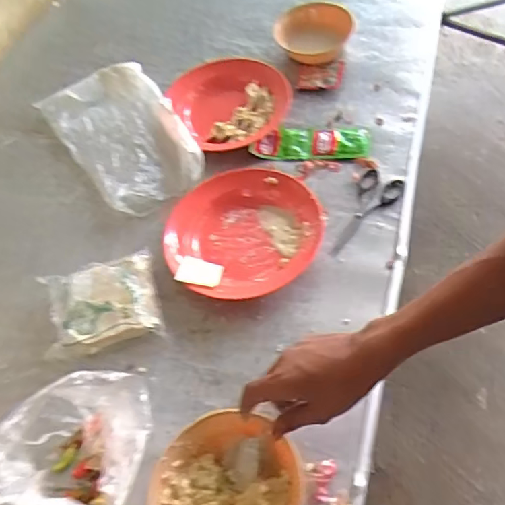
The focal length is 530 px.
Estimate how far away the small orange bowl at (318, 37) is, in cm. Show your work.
Edge pixels: (272, 30), (353, 30)
Actual size ≈ 14.9 cm
Apparent size = 353 - 272 = 81 px
Distance = focal length * actual size / apparent size = 530 * 14.9 / 81 = 97.5 cm
